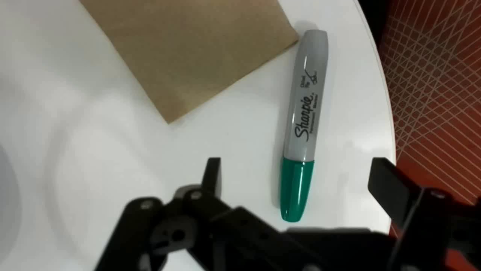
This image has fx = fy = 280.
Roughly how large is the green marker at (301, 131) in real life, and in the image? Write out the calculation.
True size ≈ 14.0 cm
Edge pixels: (290, 221), (315, 29)
Apparent size = sqrt((315 - 290)^2 + (221 - 29)^2) = 194 px
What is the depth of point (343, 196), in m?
0.221
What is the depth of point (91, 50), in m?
0.188
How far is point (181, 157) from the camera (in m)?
0.211
